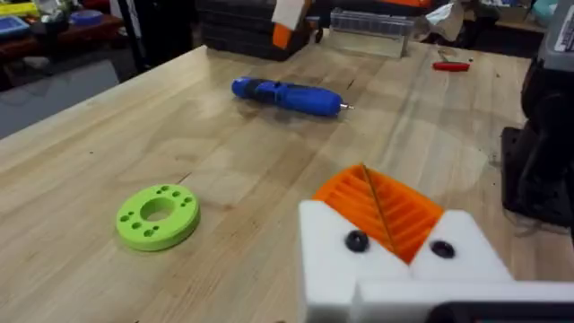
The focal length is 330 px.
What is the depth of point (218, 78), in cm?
70.1
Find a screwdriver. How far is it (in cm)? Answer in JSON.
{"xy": [309, 100], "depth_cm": 54.9}
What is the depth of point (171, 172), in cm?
45.2
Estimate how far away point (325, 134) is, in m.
0.53
